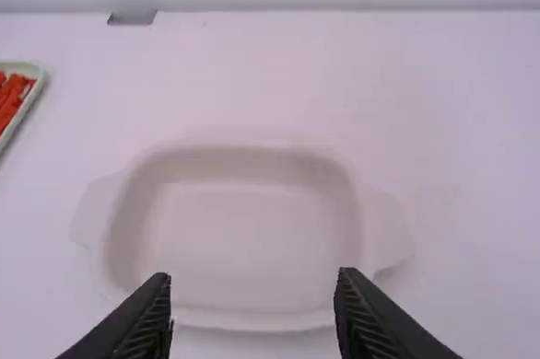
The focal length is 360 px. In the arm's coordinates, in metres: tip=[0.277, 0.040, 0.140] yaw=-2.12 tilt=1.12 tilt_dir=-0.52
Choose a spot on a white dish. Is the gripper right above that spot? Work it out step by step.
White dish: at (234, 158)
Spot straight below the gripper: below the picture
Error right in the picture ≈ -0.026 m
Error up in the picture ≈ 0.160 m
Picture right, in the arm's axes = (cos(yaw), sin(yaw)) = (cos(-2.12), sin(-2.12)) = (-0.522, -0.853)
Picture up, in the arm's axes = (-sin(yaw), cos(yaw)) = (0.853, -0.522)
Move = error right × picture right + error up × picture up = -0.026 × (-0.522, -0.853) + 0.160 × (0.853, -0.522) = (0.150, -0.061) m
Target = tip + move = (0.277, 0.040) + (0.150, -0.061) = (0.427, -0.021) m
Distance to move = √(0.150² + (-0.061)²) = 0.162 m
Lined up (within 0.02 m)? 0.162 ≥ 0.02, so no
